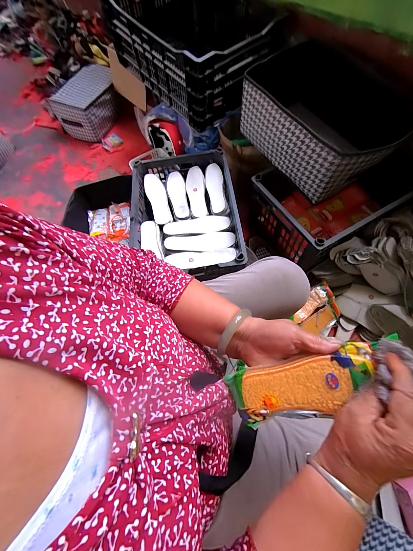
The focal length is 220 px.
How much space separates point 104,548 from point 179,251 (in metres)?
0.634

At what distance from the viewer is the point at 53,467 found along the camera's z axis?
139 mm

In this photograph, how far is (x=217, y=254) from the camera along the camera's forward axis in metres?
0.703

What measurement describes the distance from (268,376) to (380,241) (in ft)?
2.205

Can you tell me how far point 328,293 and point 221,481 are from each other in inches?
26.60

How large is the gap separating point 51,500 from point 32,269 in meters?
0.153

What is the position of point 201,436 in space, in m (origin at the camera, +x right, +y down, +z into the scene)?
(-0.005, 0.171, 0.237)

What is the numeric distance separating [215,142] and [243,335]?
94.8cm

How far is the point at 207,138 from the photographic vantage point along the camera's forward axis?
3.121 ft

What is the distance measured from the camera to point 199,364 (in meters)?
0.316

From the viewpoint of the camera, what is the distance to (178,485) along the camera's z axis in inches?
7.58

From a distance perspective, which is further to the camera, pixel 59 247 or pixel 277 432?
pixel 277 432

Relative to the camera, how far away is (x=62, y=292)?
0.185 m

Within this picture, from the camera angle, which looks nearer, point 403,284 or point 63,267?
point 63,267

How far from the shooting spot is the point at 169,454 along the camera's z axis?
0.200 meters

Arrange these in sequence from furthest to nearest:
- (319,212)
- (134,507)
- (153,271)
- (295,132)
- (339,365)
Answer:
(319,212) > (295,132) > (153,271) > (339,365) > (134,507)

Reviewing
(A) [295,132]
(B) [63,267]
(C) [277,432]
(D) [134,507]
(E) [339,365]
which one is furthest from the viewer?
(A) [295,132]

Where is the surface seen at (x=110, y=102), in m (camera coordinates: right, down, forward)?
(-0.594, -1.067, 1.383)

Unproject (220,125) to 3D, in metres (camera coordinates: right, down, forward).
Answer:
(0.054, -0.592, 0.882)

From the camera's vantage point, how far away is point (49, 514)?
0.129 m

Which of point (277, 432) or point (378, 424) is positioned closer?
point (378, 424)

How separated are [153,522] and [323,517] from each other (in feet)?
0.503

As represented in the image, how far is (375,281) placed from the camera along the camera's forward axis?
74.6 cm
